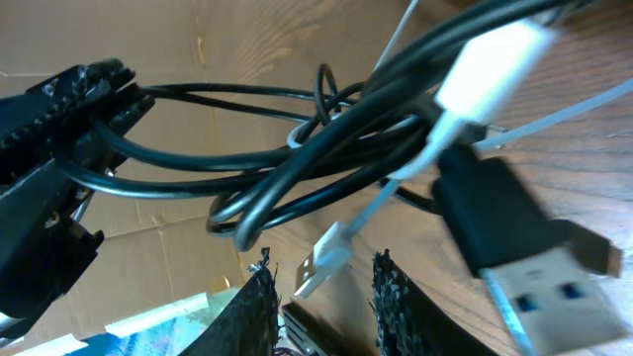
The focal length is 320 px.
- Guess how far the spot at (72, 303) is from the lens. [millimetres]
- about 700 mm
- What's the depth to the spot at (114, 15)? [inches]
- about 28.7 in
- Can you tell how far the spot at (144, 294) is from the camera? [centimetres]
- about 77.0 cm
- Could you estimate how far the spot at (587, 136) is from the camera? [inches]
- about 5.9 in
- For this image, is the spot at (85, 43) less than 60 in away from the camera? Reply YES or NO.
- YES
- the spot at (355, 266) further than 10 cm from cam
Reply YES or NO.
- YES
